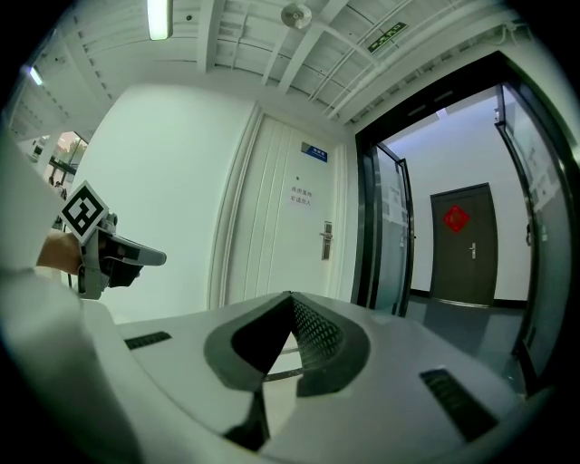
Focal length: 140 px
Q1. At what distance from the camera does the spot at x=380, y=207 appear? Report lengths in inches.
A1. 48.9 inches.

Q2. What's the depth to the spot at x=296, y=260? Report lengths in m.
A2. 1.064 meters.

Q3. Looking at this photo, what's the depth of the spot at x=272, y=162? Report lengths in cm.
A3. 106.3 centimeters.

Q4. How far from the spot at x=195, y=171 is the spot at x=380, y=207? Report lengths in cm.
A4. 163.3 centimeters.

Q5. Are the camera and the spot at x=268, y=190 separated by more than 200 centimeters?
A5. No.

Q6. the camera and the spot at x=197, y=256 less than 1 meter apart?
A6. Yes.

